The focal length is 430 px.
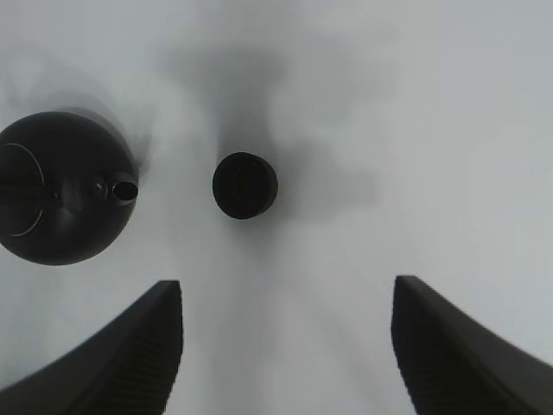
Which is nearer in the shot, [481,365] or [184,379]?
[481,365]

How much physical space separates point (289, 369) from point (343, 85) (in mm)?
226

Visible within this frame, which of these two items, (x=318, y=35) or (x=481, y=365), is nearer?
(x=481, y=365)

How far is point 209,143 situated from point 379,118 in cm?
14.0

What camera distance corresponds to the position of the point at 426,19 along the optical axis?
0.300 m

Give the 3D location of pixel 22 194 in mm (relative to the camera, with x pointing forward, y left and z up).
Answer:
(304, 177, -2)

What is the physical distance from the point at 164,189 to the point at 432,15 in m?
0.251

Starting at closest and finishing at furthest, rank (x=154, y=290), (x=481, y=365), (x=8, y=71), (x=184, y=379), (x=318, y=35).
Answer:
(x=481, y=365), (x=154, y=290), (x=318, y=35), (x=184, y=379), (x=8, y=71)

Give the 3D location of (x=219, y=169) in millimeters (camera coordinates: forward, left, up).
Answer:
(333, 45, 18)

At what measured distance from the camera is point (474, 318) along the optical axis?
0.297 meters

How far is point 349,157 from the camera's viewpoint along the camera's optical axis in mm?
322

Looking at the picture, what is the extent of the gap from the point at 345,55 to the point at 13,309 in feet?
1.357

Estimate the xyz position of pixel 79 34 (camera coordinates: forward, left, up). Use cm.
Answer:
(40.1, 18.1, 14.6)

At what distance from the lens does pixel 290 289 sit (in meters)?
0.344

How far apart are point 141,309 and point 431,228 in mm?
249

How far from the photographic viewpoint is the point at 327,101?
326 mm

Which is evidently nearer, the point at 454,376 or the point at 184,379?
the point at 454,376

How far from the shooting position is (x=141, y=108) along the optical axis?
38.5 centimetres

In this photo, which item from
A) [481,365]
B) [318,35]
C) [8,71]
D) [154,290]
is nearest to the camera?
[481,365]

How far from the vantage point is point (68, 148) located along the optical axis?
325mm

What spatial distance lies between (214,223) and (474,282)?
202 millimetres

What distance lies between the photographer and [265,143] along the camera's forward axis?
1.132 feet

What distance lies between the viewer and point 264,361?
13.96 inches
